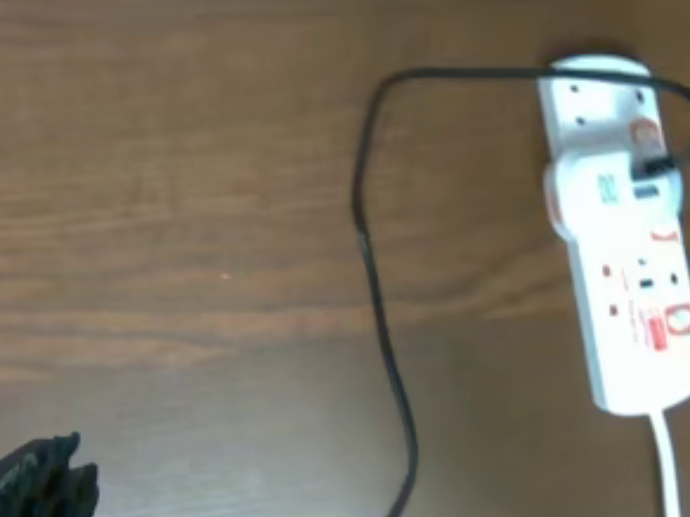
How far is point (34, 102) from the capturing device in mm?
455

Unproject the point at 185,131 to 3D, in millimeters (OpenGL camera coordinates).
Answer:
(-93, 76, -456)

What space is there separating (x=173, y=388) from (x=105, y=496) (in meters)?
0.068

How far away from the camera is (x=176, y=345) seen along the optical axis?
0.448 meters

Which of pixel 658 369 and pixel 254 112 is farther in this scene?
pixel 254 112

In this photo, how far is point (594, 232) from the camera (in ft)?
1.318

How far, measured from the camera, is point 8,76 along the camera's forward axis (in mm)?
455

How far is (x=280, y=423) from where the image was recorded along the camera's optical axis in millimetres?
447

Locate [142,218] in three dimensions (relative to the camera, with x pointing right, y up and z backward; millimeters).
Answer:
(-115, 24, -452)

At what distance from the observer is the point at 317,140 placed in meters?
0.457

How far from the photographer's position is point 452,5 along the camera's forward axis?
46.5 centimetres

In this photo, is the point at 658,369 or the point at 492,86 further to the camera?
the point at 492,86

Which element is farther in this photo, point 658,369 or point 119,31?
point 119,31

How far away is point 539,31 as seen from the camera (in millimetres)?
465

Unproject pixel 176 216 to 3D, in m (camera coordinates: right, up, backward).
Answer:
(-0.097, 0.025, -0.453)

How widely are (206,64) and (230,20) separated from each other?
3.1 cm

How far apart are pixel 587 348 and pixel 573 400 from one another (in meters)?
0.032

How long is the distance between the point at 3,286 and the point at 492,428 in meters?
0.290

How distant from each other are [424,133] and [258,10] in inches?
4.93

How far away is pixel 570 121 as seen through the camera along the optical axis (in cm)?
43.2

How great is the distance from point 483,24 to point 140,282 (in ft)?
0.844
